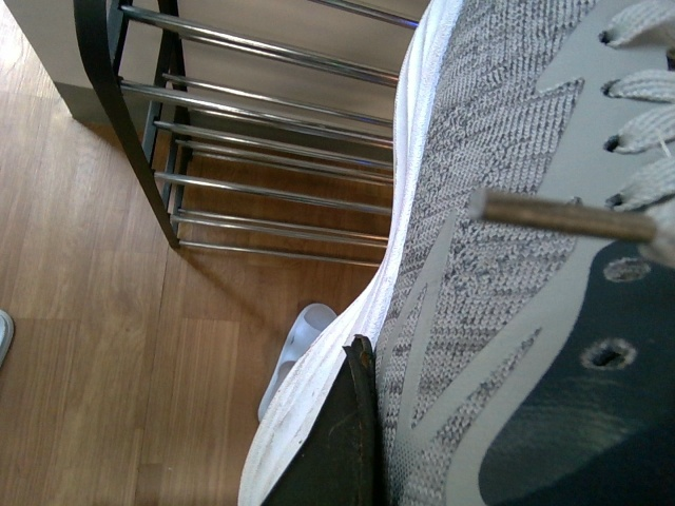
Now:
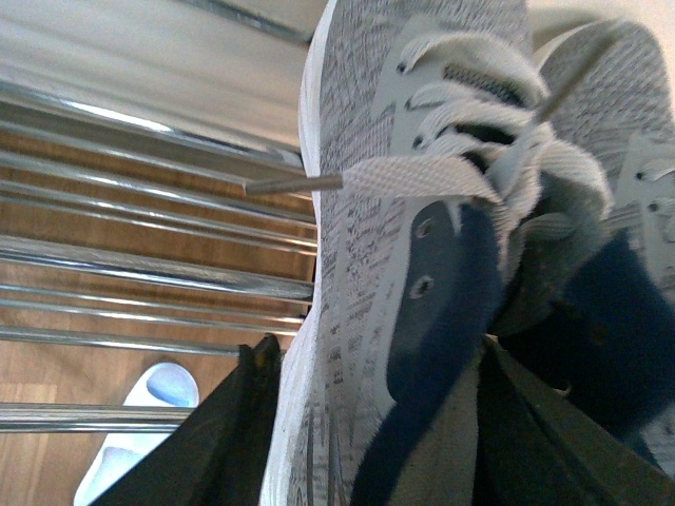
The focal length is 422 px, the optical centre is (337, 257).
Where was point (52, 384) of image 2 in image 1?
[236, 321]
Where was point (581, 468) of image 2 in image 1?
on the gripper
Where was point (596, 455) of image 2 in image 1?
on the gripper
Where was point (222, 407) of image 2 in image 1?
on the gripper
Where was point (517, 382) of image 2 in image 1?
on the gripper
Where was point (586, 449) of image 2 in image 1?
on the gripper
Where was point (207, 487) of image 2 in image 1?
on the gripper
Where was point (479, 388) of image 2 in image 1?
on the gripper
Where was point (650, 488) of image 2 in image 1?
on the gripper
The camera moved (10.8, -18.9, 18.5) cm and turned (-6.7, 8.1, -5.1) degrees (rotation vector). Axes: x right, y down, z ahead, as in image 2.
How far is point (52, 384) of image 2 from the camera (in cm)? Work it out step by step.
In image 1: (236, 321)
Lens distortion: small
Without the rotation = (236, 321) rotated by (6.7, -8.1, 5.1) degrees = (168, 261)
Shift in y = 261 - 384 = -123 px
Pixels from centre = 261 - 257 = 4 px
Depth = (focal length · move down - pixels from centre · move ahead) / shift = (422 · (-18.9) - 4 · 18.5) / (-123) = (-7975.8 - 74) / (-123) = -8049.8 / (-123) = 65.4 cm
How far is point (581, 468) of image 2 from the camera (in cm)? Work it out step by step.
In image 1: it moves with the camera, so can't triangulate
Depth by eye ≈ 6.2 cm
